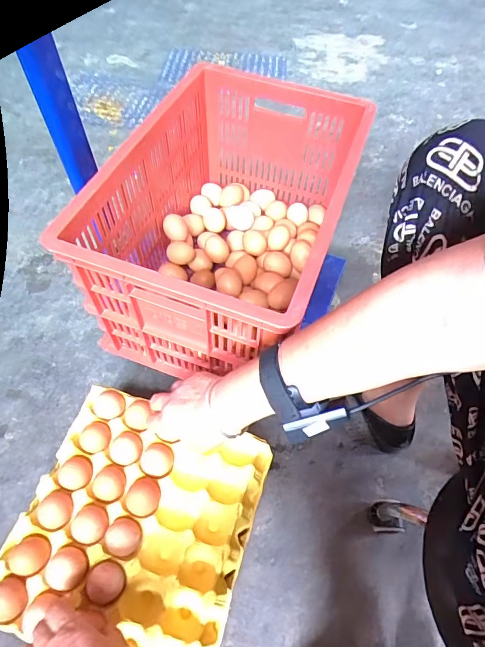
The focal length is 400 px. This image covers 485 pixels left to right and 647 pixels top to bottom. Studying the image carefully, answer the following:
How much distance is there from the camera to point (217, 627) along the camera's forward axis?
1.596 ft

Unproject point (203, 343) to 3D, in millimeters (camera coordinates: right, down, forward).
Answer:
(-54, 27, 551)

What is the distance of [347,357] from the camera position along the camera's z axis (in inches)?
13.71

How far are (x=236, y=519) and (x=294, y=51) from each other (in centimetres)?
168.8

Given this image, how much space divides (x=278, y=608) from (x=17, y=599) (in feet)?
1.149

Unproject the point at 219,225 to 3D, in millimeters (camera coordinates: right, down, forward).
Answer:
(-44, -191, 787)

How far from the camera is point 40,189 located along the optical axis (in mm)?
1055

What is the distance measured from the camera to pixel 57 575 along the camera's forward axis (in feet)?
1.528

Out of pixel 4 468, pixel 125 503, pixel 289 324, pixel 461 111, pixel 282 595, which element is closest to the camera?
pixel 289 324

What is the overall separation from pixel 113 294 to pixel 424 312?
385mm

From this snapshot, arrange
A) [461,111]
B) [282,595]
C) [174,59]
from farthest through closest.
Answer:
1. [174,59]
2. [461,111]
3. [282,595]

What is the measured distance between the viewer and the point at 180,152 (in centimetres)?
73.8

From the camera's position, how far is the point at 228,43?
64.11 inches

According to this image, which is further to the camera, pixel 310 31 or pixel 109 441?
pixel 310 31

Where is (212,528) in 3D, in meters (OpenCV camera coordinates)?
(-0.041, 0.281, 0.550)

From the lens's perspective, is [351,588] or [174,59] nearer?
[351,588]

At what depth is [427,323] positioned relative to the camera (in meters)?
0.306

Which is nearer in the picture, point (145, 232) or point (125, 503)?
point (125, 503)

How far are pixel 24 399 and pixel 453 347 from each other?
720 mm

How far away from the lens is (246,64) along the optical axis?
62.01 inches

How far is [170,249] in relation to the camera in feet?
2.372

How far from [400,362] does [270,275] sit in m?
0.385

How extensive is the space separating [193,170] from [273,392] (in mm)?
584
